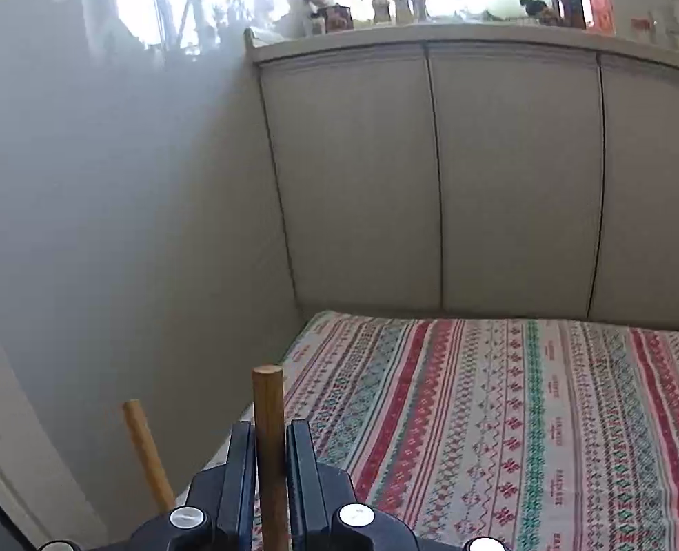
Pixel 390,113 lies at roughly 0.919 m from the camera.
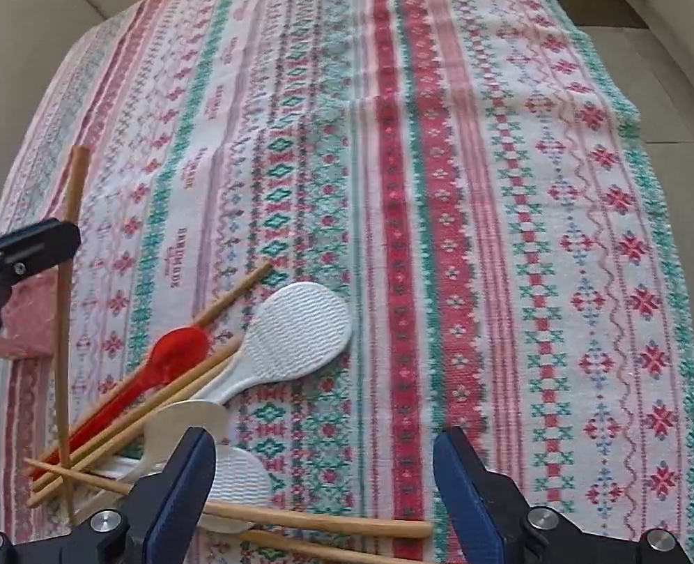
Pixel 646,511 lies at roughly 0.140 m from the camera.
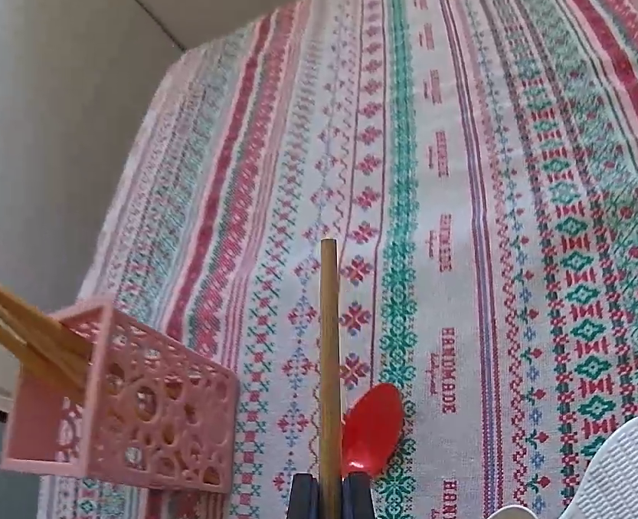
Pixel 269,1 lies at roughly 0.959 m from the camera.
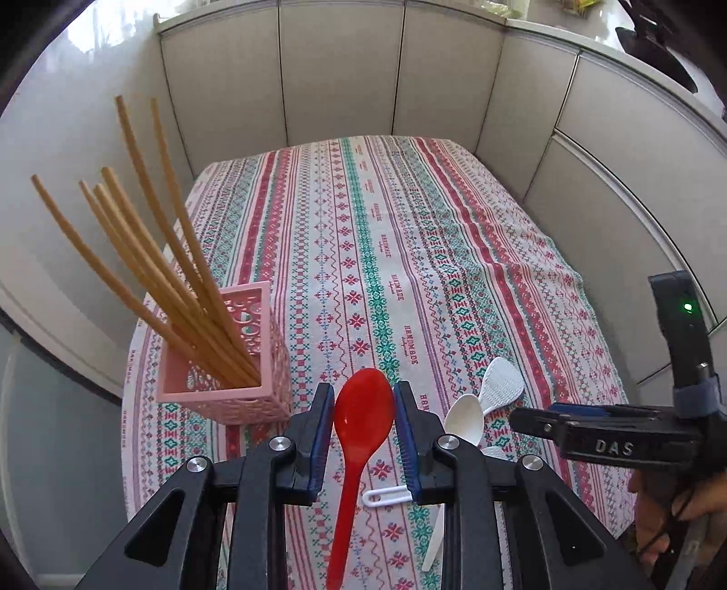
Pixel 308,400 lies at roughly 0.238 m from the camera.
